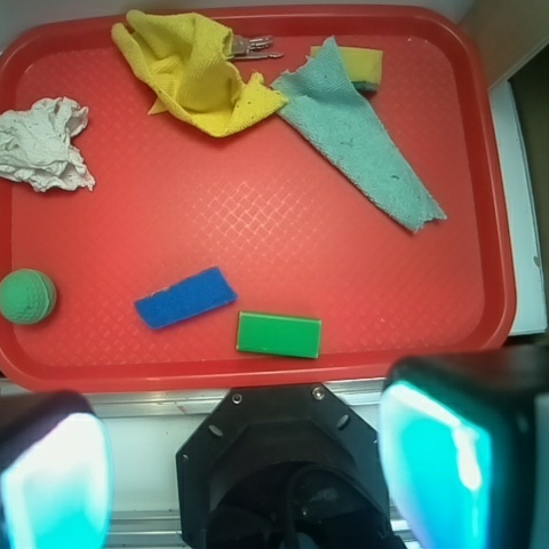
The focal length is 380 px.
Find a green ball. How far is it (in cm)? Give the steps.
Position in the image: (26, 296)
Edges: (26, 269), (26, 325)
Apparent size = 325 - 269 = 56 px
Real size ~ 4.7 cm
Depth = focal length * real size / apparent size = 380 * 4.7 / 56 = 31.9 cm
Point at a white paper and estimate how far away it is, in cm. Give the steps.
Position in the image: (31, 144)
Edges: (28, 109), (30, 184)
Apparent size = sqrt((30 - 28)**2 + (184 - 109)**2) = 75 px
Real size ~ 6.9 cm
Depth = focal length * real size / apparent size = 380 * 6.9 / 75 = 35.0 cm
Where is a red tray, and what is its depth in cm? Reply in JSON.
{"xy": [244, 217], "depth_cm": 34.2}
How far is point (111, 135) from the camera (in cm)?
34.5
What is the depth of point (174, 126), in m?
0.35
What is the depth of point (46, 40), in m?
0.34
